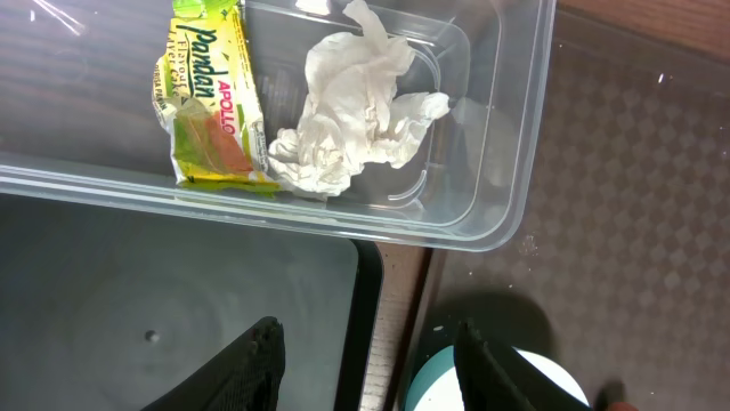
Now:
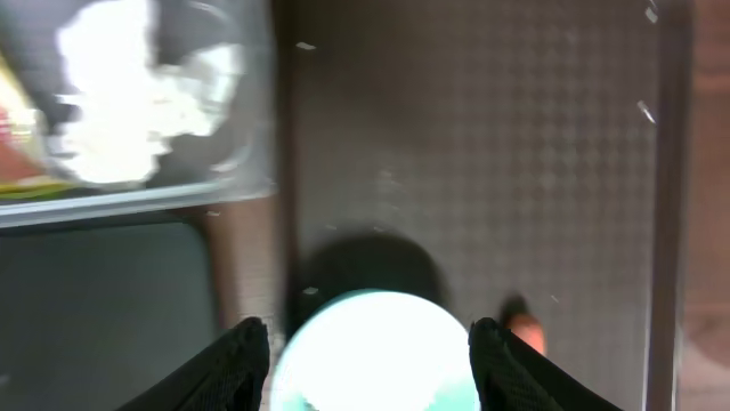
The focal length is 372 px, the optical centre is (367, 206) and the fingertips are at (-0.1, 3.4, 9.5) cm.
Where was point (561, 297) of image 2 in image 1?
[659, 393]
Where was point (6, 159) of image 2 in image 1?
[232, 150]
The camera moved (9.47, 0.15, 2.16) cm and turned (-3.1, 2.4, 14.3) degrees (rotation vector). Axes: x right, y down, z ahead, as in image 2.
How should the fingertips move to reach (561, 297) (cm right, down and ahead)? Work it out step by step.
In image 1: (659, 393)
Lens distortion: small
With the camera's turn undone = (659, 393) rotated by (3.1, -2.4, -14.3) degrees = (662, 292)
Parallax in x = 662 − 561 = 101 px
Pixels from centre = 662 − 367 = 295 px
Depth = (focal length × move right − pixels from centre × move ahead) ÷ parallax = (372 × 9.47 − 295 × 2.16) ÷ 101 = (3522.84 − 637.2) ÷ 101 = 2885.64 ÷ 101 = 28.6 cm
Right of the camera = (x − centre x) × depth ÷ focal length = (561 − 367) × 28.6 ÷ 372 = 14.9 cm
Down from the camera = (y − centre y) × depth ÷ focal length = (297 − 206) × 28.6 ÷ 372 = 7.0 cm
From the fingertips = (right, down, depth) − fingertips = (14.9, 7.0, 28.6) − (-0.1, 3.4, 9.5) = (15.0, 3.6, 19.1) cm
Between the fingers? no
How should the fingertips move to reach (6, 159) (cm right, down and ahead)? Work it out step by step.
In image 1: (232, 150)
Lens distortion: small
With the camera's turn undone = (232, 150) rotated by (3.1, -2.4, -14.3) degrees = (201, 166)
Parallax in x = 201 − 6 = 195 px
Pixels from centre = 201 − 367 = -166 px
Depth = (focal length × move right − pixels from centre × move ahead) ÷ parallax = (372 × 9.47 − (-166) × 2.16) ÷ 195 = (3522.84 − (-358.56)) ÷ 195 = 3881.4 ÷ 195 = 19.9 cm
Right of the camera ≈ -19.6 cm
Down from the camera ≈ -2.5 cm
From the fingertips = (right, down, depth) − fingertips = (-19.6, -2.5, 19.9) − (-0.1, 3.4, 9.5) = (-19.5, -5.9, 10.4) cm
Between the fingers? no
